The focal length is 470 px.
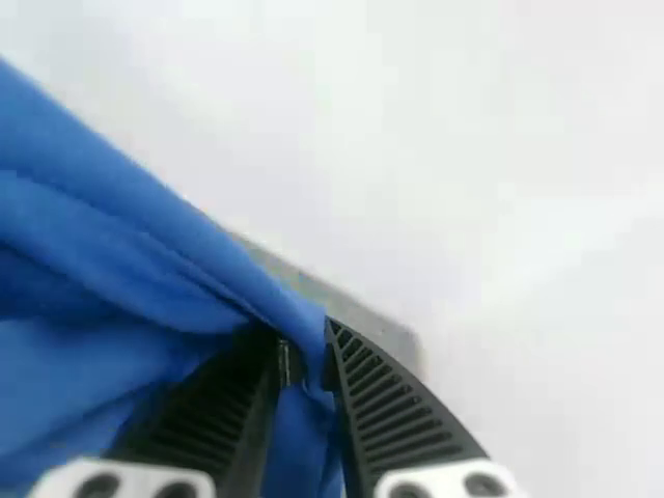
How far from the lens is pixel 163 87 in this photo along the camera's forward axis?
47.3 centimetres

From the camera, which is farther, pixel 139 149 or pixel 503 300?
pixel 503 300

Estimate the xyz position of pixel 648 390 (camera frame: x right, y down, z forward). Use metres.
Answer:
(0.354, 0.163, 0.542)

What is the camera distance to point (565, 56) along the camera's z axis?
0.465 metres

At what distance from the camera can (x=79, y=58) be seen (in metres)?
0.448

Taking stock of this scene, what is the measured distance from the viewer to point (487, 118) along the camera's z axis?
50.6cm

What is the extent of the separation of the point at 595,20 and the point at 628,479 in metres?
0.495

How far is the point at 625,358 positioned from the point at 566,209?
0.193 metres

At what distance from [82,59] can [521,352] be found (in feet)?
2.074

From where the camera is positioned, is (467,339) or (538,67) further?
(467,339)

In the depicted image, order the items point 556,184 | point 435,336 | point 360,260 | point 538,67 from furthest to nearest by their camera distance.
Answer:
point 435,336 → point 360,260 → point 556,184 → point 538,67

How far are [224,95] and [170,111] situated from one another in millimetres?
61

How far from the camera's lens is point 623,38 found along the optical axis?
45.2 cm

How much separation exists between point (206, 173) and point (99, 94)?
0.132 metres

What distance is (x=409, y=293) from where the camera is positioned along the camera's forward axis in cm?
69.6

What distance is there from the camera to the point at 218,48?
1.473 feet

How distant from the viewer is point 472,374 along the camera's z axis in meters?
0.702

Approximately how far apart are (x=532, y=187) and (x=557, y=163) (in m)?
0.039

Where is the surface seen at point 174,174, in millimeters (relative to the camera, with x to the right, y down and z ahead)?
(-195, -87, 545)

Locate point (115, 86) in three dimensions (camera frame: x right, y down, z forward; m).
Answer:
(-0.227, -0.163, 0.469)

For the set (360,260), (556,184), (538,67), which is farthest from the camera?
(360,260)

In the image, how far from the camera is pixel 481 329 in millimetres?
711
